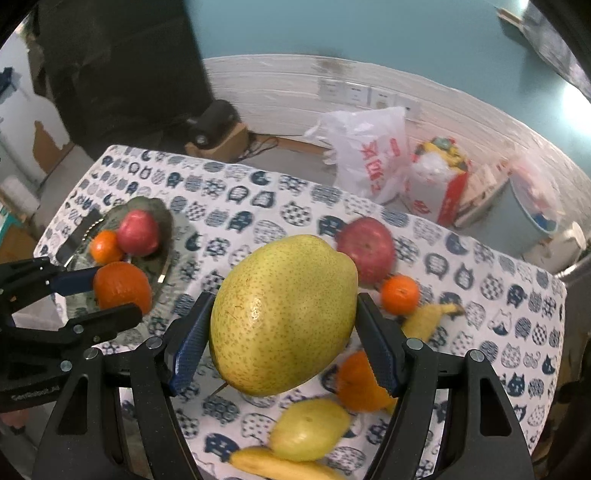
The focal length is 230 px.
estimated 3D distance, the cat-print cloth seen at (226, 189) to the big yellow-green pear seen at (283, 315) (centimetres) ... 31.5
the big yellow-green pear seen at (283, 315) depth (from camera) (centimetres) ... 8.1
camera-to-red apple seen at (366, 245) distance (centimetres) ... 23.5
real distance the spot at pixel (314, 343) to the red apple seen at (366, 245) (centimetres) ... 16.8
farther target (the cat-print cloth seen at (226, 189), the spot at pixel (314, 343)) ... cat-print cloth seen at (226, 189)
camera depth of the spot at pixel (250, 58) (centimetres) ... 65.6
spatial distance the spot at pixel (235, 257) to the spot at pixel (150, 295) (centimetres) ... 14.6
